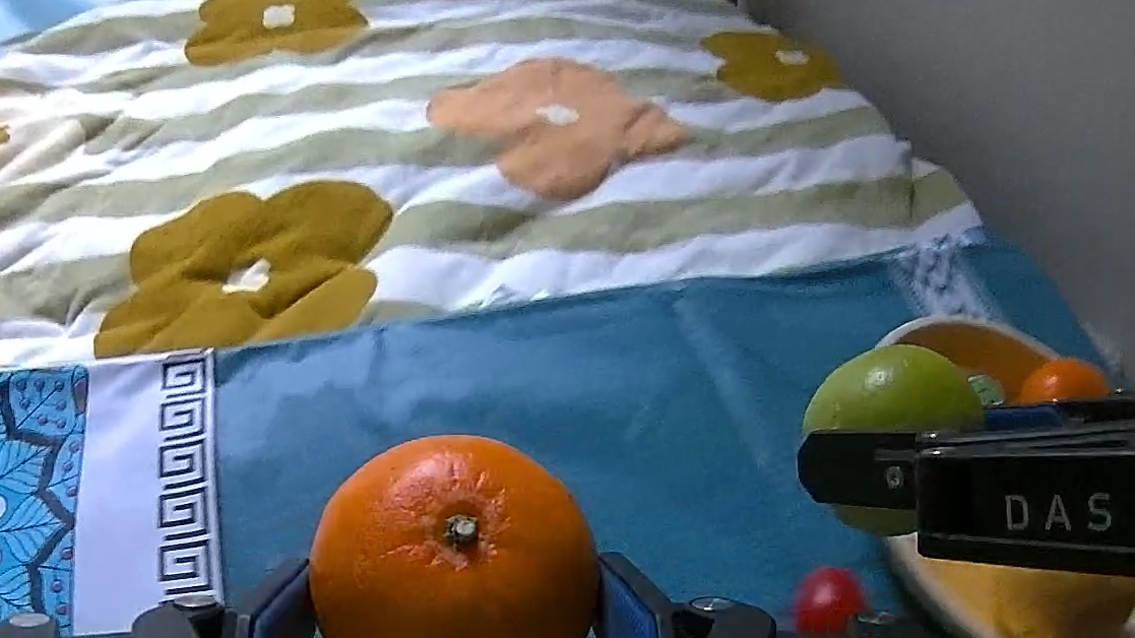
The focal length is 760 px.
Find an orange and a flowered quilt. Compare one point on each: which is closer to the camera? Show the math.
Orange: at (454, 565), depth ~ 12.0 cm
Flowered quilt: at (313, 152), depth ~ 75.9 cm
Comparison: 12.0 < 75.9
Closer: orange
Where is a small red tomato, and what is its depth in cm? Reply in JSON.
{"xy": [826, 596], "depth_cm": 25.1}
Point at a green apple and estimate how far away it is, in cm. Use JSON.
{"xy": [900, 386], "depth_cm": 16.9}
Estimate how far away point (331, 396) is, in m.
0.34
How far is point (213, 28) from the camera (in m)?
0.96
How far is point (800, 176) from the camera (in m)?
0.77
